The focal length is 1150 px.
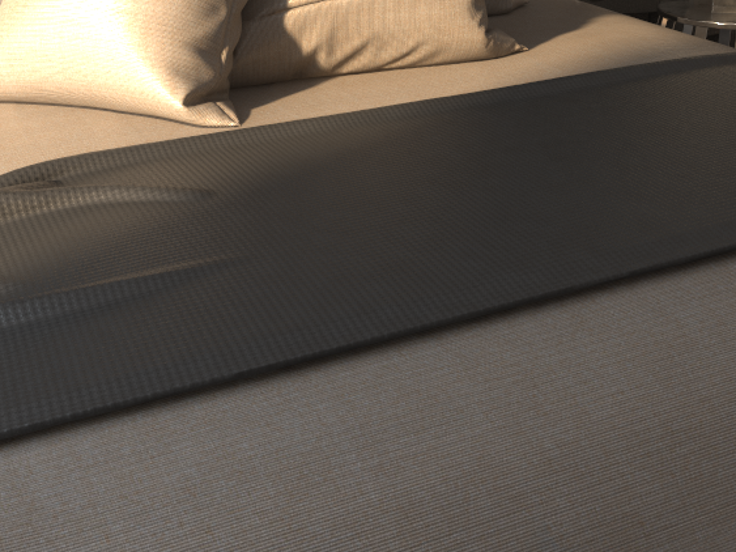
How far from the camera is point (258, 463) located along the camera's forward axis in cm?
101

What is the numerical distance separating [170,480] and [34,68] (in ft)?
3.38

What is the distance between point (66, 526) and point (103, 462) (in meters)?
0.08

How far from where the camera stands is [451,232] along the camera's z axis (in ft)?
4.35

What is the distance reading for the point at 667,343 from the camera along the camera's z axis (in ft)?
3.84

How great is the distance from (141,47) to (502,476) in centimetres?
99

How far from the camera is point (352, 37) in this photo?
1.97 m

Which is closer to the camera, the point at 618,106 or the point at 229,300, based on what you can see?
the point at 229,300

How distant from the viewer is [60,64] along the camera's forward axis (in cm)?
180

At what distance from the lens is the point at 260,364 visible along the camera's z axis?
110 cm

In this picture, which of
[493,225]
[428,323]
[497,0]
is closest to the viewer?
[428,323]

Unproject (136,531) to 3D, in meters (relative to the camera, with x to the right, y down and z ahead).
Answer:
(-0.19, 0.21, 0.95)

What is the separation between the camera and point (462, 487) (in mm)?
1017

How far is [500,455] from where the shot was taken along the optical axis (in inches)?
41.0

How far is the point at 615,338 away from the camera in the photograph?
1170mm

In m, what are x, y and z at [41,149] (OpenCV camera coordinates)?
(-0.48, -0.19, 1.70)

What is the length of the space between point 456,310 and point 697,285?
0.29 meters

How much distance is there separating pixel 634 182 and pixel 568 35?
88 cm

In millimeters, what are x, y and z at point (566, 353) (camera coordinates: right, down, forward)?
(199, 78, 1146)

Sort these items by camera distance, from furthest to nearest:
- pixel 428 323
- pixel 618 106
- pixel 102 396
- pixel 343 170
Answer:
1. pixel 618 106
2. pixel 343 170
3. pixel 428 323
4. pixel 102 396

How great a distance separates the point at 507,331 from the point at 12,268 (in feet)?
1.82

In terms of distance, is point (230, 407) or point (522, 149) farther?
point (522, 149)
